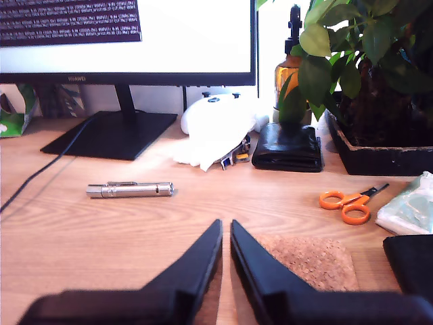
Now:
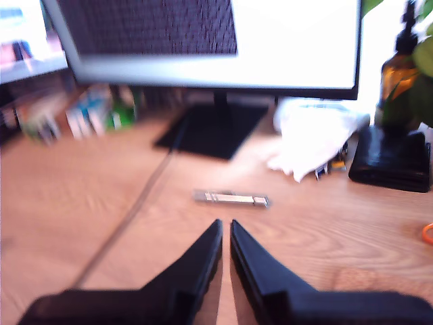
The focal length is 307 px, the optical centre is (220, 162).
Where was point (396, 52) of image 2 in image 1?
[285, 55]
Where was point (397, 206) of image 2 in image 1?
[296, 183]
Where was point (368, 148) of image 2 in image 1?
[268, 138]
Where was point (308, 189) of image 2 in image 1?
[214, 178]
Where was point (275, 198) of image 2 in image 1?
[181, 187]
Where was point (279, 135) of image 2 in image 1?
[187, 136]
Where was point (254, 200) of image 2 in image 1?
[157, 188]
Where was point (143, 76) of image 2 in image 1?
[34, 67]
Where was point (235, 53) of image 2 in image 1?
[139, 39]
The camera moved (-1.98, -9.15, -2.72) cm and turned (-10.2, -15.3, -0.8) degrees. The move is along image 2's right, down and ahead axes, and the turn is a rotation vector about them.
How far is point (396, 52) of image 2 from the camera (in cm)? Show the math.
Match in image 1: (285, 55)
Lens distortion: small
Without the rotation = (285, 55) rotated by (10.2, 15.3, 0.8) degrees = (391, -26)
Parallax in y = -26 - 52 = -78 px
Pixels from centre = -26 - 162 = -188 px
Depth = (focal length · move down - pixels from centre · move ahead) / parallax = (307 · (-9.15) - (-188) · (-2.72)) / (-78) = (-2809.05 - 511.36) / (-78) = -3320.41 / (-78) = 42.6 cm
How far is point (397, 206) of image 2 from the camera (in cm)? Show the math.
Match in image 1: (296, 183)
Lens distortion: small
Without the rotation = (296, 183) rotated by (10.2, 15.3, 0.8) degrees = (392, 129)
Parallax in y = 129 - 206 = -77 px
Pixels from centre = 129 - 162 = -33 px
Depth = (focal length · move down - pixels from centre · move ahead) / parallax = (307 · (-9.15) - (-33) · (-2.72)) / (-77) = (-2809.05 - 89.76) / (-77) = -2898.81 / (-77) = 37.6 cm
